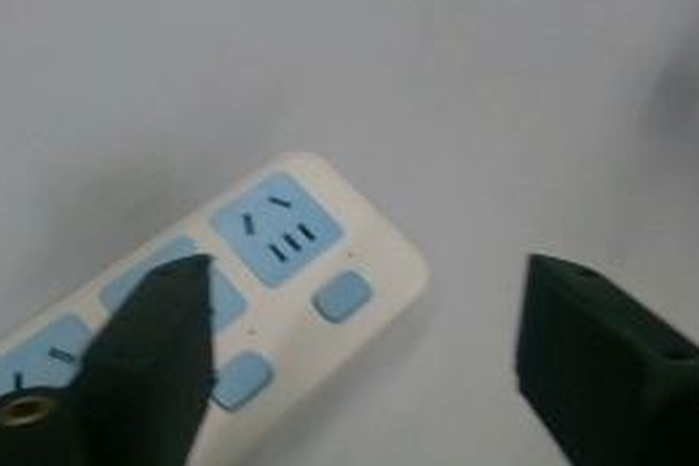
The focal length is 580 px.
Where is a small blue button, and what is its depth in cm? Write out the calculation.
Location: (346, 293)
Edge pixels: (323, 315), (361, 277)
Apparent size = sqrt((361 - 323)^2 + (315 - 277)^2) = 54 px
Actual size: about 1.8 cm
Depth = focal length * actual size / apparent size = 580 * 1.8 / 54 = 19.3 cm
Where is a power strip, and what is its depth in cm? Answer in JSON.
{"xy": [317, 269], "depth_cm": 19.1}
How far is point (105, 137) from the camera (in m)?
0.240
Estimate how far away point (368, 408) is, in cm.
20.2
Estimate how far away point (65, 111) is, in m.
0.244
